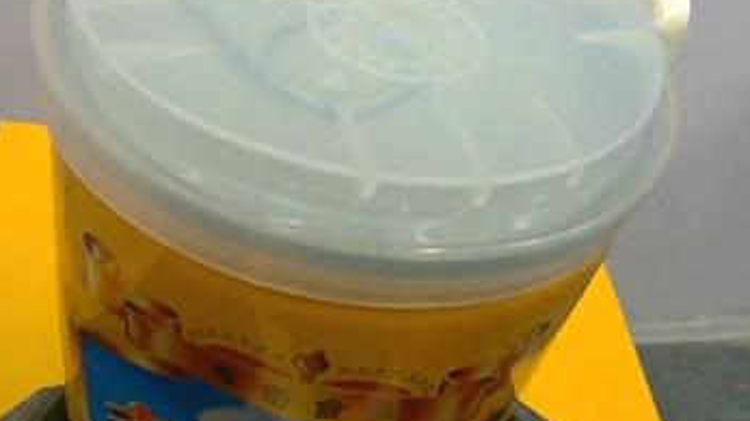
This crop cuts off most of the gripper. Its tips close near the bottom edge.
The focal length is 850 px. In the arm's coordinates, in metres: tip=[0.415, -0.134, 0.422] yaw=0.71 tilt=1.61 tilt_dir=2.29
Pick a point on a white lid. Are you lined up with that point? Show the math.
White lid: pixel (346, 76)
Where the gripper would land if lowered straight down: (272, 405)
Offset right in the picture ≈ -0.004 m
Offset up in the picture ≈ -0.022 m, after correcting for the viewing angle (in raw pixels, the point is above the landing spot)
Picture right, in the arm's axes = (cos(yaw), sin(yaw)) = (cos(0.71), sin(0.71)) = (0.758, 0.652)
Picture up, in the arm's axes = (-sin(yaw), cos(yaw)) = (-0.652, 0.758)
Move = offset right × picture right + offset up × picture up = -0.004 × (0.758, 0.652) + (-0.022) × (-0.652, 0.758) = (0.011, -0.019) m
Goal = tip + move = (0.415, -0.134) + (0.011, -0.019) = (0.426, -0.153) m
Length of the move = √(0.011² + (-0.019)²) = 0.022 m
Lined up (within 0.02 m)? 0.022 ≥ 0.02, so no
